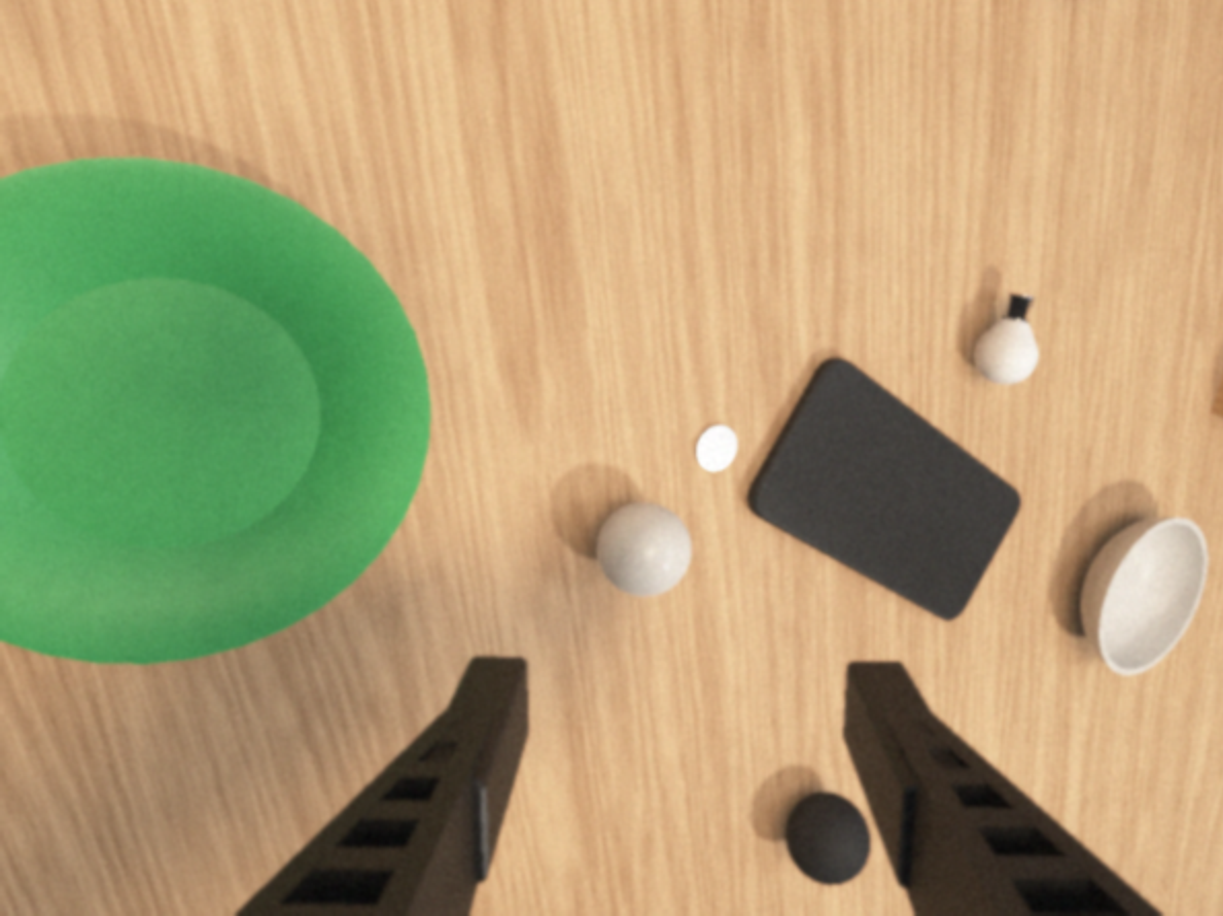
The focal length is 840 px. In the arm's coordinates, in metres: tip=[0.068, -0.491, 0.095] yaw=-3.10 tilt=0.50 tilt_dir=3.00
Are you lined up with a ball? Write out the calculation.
Ball: at (643, 548)
Going straight down, the gripper lands at: (460, 459)
Offset right in the picture ≈ 0.054 m
Offset up in the picture ≈ -0.031 m
Picture right, in the arm's axes = (cos(yaw), sin(yaw)) = (cos(-3.10), sin(-3.10)) = (-0.999, -0.042)
Picture up, in the arm's axes = (-sin(yaw), cos(yaw)) = (0.042, -0.999)
Move = offset right · picture right + offset up · picture up = 0.054 · (-0.999, -0.042) + (-0.031) · (0.042, -0.999) = (-0.055, 0.029) m
Goal = tip + move = (0.068, -0.491) + (-0.055, 0.029) = (0.013, -0.462) m
Length of the move = √((-0.055)² + 0.029²) = 0.062 m
Lined up (within 0.02 m)? 0.062 ≥ 0.02, so no
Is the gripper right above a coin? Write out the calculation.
Coin: at (715, 447)
Going straight down, the gripper lands at: (460, 459)
Offset right in the picture ≈ 0.101 m
Offset up in the picture ≈ -0.009 m
Picture right, in the arm's axes = (cos(yaw), sin(yaw)) = (cos(-3.10), sin(-3.10)) = (-0.999, -0.042)
Picture up, in the arm's axes = (-sin(yaw), cos(yaw)) = (0.042, -0.999)
Move = offset right · picture right + offset up · picture up = 0.101 · (-0.999, -0.042) + (-0.009) · (0.042, -0.999) = (-0.101, 0.005) m
Goal = tip + move = (0.068, -0.491) + (-0.101, 0.005) = (-0.033, -0.486) m
Length of the move = √((-0.101)² + 0.005²) = 0.101 m
Lined up (within 0.02 m)? 0.101 ≥ 0.02, so no
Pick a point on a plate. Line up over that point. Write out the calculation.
Plate: at (190, 410)
Going straight down, the gripper lands at: (460, 459)
Offset right in the picture ≈ -0.078 m
Offset up in the picture ≈ 0.028 m
Picture right, in the arm's axes = (cos(yaw), sin(yaw)) = (cos(-3.10), sin(-3.10)) = (-0.999, -0.042)
Picture up, in the arm's axes = (-sin(yaw), cos(yaw)) = (0.042, -0.999)
Move = offset right · picture right + offset up · picture up = -0.078 · (-0.999, -0.042) + 0.028 · (0.042, -0.999) = (0.079, -0.025) m
Goal = tip + move = (0.068, -0.491) + (0.079, -0.025) = (0.147, -0.516) m
Length of the move = √(0.079² + (-0.025)²) = 0.083 m
Lined up already (within 0.02 m)? 0.083 ≥ 0.02, so no
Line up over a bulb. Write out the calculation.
Bulb: at (1007, 344)
Going straight down, the gripper lands at: (460, 459)
Offset right in the picture ≈ 0.238 m
Offset up in the picture ≈ 0.024 m
Picture right, in the arm's axes = (cos(yaw), sin(yaw)) = (cos(-3.10), sin(-3.10)) = (-0.999, -0.042)
Picture up, in the arm's axes = (-sin(yaw), cos(yaw)) = (0.042, -0.999)
Move = offset right · picture right + offset up · picture up = 0.238 · (-0.999, -0.042) + 0.024 · (0.042, -0.999) = (-0.237, -0.034) m
Goal = tip + move = (0.068, -0.491) + (-0.237, -0.034) = (-0.169, -0.525) m
Length of the move = √((-0.237)² + (-0.034)²) = 0.239 m
Lined up already (within 0.02 m)? 0.239 ≥ 0.02, so no
